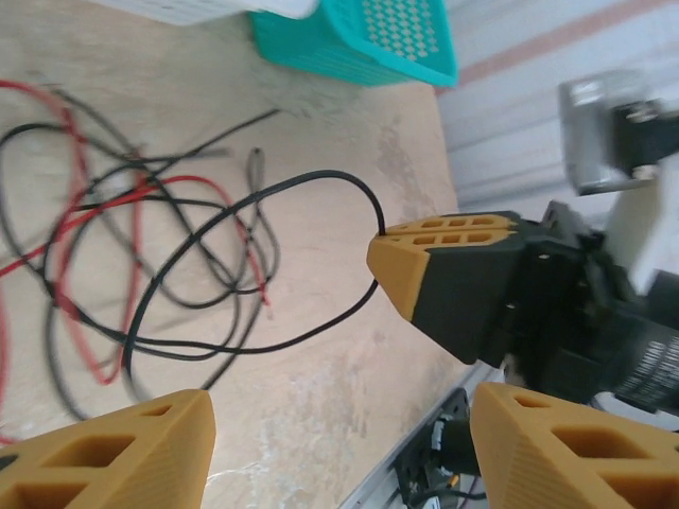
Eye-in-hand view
> Which has the larger distance to the camera, pixel column 109, row 25 or pixel column 501, row 112?
pixel column 501, row 112
> Which is the more faraway one, pixel column 555, row 327 or pixel column 21, row 292?
pixel column 21, row 292
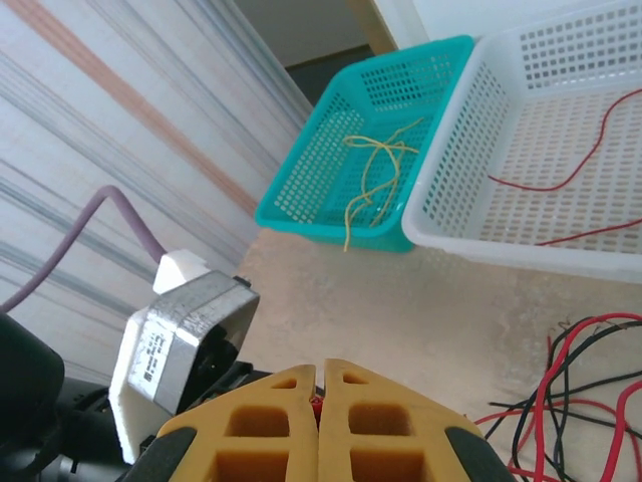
> Which has the larger distance to the camera, pixel column 319, row 82 or pixel column 147, row 423?
pixel column 319, row 82
> Which is the more faraway one, pixel column 315, row 94 or pixel column 92, row 273?
pixel column 315, row 94
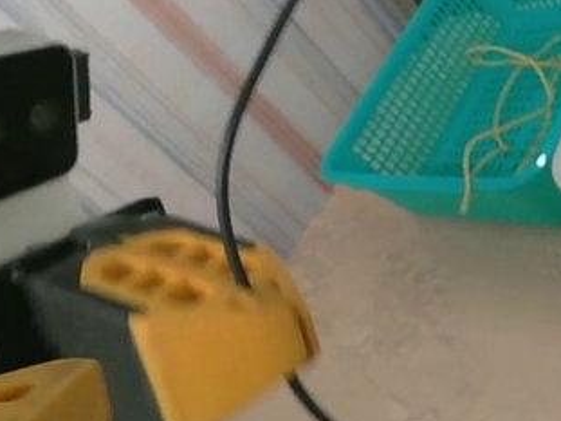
> Which has the larger distance to the camera, pixel column 289, row 129 or pixel column 516, row 2?
pixel column 289, row 129
> Which is the more faraway one, pixel column 352, row 224 or pixel column 55, row 228?
pixel column 352, row 224
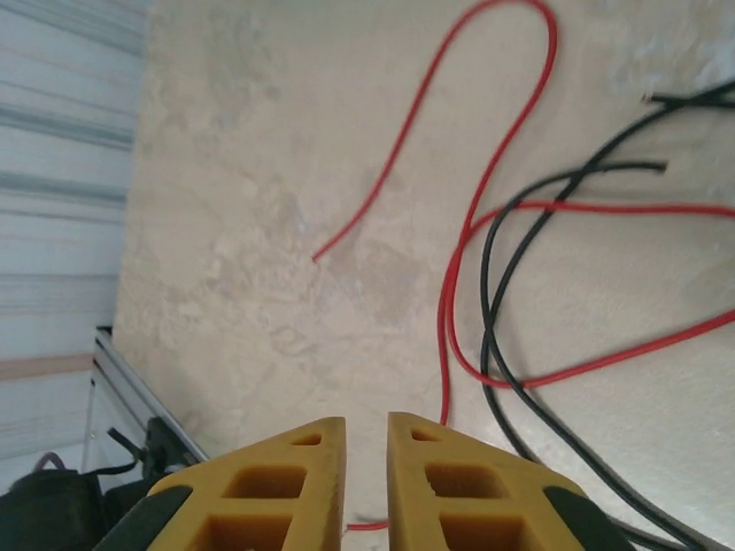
> Which has the larger distance to the camera, pixel column 732, row 373 or pixel column 111, row 272?
pixel column 111, row 272
> Which is the more faraway one, pixel column 440, row 287 or pixel column 202, row 458?
pixel column 202, row 458
